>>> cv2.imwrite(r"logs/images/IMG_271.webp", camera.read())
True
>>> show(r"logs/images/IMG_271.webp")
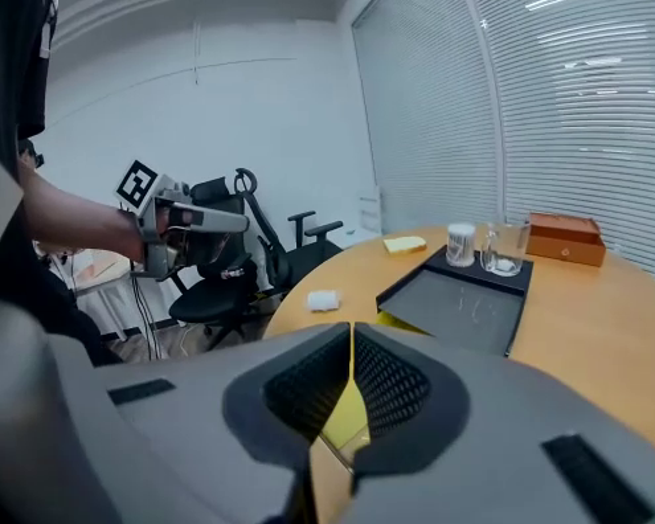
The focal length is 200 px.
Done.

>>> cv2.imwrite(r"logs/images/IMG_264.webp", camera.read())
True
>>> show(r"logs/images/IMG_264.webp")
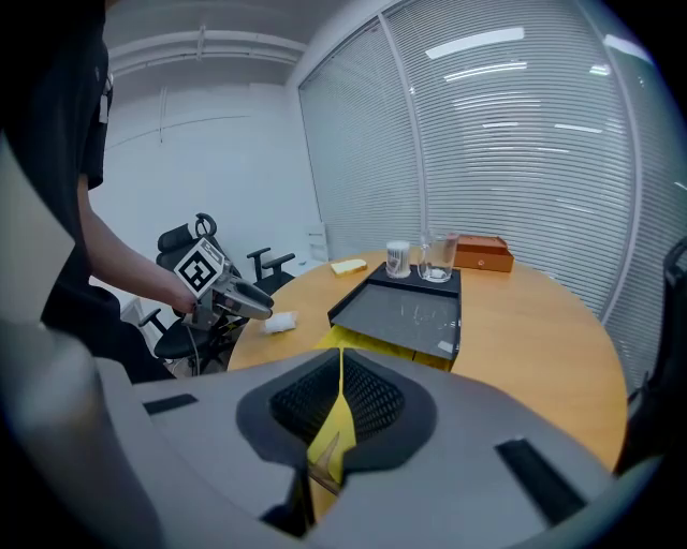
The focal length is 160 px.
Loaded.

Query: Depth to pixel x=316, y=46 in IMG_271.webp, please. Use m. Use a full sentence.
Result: Along the camera's viewing axis, pixel x=316, y=46 in IMG_271.webp is 1.24 m out.
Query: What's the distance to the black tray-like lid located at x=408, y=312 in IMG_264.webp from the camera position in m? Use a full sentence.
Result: As far as I can tell, the black tray-like lid located at x=408, y=312 in IMG_264.webp is 0.27 m from the camera.
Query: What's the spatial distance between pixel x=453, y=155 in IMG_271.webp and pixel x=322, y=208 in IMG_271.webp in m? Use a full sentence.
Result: Measured point to point, pixel x=453, y=155 in IMG_271.webp and pixel x=322, y=208 in IMG_271.webp are 1.21 m apart.
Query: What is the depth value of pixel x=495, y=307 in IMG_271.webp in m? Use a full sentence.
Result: Looking through the camera, pixel x=495, y=307 in IMG_271.webp is about 0.24 m away.
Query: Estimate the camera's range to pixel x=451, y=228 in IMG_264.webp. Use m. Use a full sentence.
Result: The camera is separated from pixel x=451, y=228 in IMG_264.webp by 0.78 m.
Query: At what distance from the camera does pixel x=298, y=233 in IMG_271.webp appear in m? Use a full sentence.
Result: The z-distance from the camera to pixel x=298, y=233 in IMG_271.webp is 1.74 m.
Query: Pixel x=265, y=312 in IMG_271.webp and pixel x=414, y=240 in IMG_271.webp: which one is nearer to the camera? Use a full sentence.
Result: Between pixel x=265, y=312 in IMG_271.webp and pixel x=414, y=240 in IMG_271.webp, the one that comes first in depth is pixel x=414, y=240 in IMG_271.webp.
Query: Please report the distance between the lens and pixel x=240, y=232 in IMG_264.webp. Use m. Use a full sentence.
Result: From where the picture was taken, pixel x=240, y=232 in IMG_264.webp is about 1.40 m away.
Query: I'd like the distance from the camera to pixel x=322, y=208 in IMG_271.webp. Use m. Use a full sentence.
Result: The estimated depth of pixel x=322, y=208 in IMG_271.webp from the camera is 1.81 m.
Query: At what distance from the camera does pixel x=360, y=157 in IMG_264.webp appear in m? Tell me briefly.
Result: Pixel x=360, y=157 in IMG_264.webp sits 1.04 m from the camera.
